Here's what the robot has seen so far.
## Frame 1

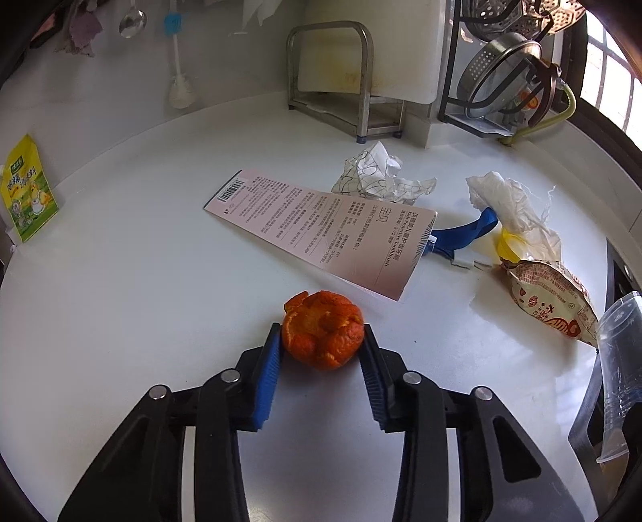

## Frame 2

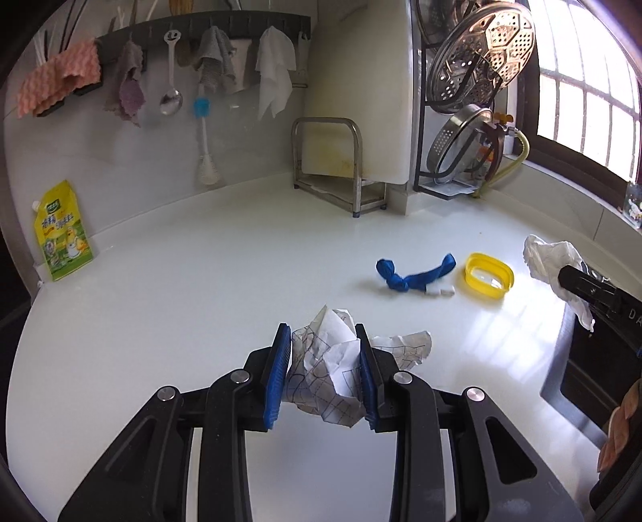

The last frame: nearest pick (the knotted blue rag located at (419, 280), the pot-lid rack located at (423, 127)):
knotted blue rag
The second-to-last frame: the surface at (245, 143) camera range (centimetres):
29.4
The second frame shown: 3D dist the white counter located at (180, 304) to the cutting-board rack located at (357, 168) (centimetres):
32.3
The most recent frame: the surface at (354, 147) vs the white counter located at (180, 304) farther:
surface at (354, 147)
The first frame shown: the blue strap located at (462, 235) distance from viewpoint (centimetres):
15.6
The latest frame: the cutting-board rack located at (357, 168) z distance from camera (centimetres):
37.0
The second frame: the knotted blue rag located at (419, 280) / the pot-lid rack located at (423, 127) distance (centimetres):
28.7
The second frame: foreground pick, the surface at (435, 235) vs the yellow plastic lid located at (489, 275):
yellow plastic lid located at (489, 275)
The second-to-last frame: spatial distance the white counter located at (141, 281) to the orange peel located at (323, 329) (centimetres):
14.7
